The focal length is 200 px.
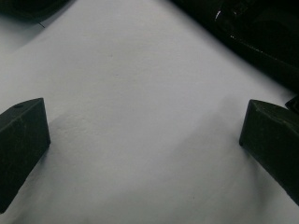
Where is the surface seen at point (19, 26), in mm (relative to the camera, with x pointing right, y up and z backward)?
(-81, 54, -118)

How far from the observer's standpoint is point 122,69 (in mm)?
114

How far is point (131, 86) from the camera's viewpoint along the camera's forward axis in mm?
110

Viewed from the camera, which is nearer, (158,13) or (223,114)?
(223,114)

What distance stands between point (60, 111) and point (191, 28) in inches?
3.78

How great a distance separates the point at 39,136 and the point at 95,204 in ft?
0.120

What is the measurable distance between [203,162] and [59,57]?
0.096 m

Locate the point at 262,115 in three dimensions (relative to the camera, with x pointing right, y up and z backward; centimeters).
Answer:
(4.2, -0.1, -8.0)

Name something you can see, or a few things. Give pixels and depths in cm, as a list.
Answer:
- glove (274, 42): 12.7 cm

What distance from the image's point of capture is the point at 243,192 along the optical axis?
0.095m

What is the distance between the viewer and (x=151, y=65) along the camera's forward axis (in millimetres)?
118

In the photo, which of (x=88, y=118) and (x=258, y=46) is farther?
(x=258, y=46)

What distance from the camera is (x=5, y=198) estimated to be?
0.191 ft

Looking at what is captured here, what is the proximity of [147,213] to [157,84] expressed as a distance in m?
0.064

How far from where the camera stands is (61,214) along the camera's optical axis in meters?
0.080

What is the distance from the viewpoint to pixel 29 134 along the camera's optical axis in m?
0.070

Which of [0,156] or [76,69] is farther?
[76,69]

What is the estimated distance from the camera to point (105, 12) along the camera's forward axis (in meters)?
0.130
